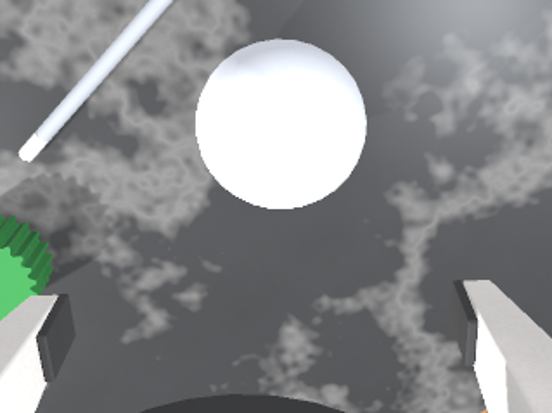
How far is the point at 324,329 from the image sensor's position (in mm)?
356

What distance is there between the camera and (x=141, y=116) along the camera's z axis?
0.996 ft

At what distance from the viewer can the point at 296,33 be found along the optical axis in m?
0.283

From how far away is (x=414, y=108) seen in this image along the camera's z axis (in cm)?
29.7

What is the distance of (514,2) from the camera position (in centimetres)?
27.3

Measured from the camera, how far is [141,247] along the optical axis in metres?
0.336

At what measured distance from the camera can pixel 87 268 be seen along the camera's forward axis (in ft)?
1.124

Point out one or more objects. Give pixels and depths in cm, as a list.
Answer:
- ball (281, 123): 23.4 cm
- pen (128, 37): 27.9 cm
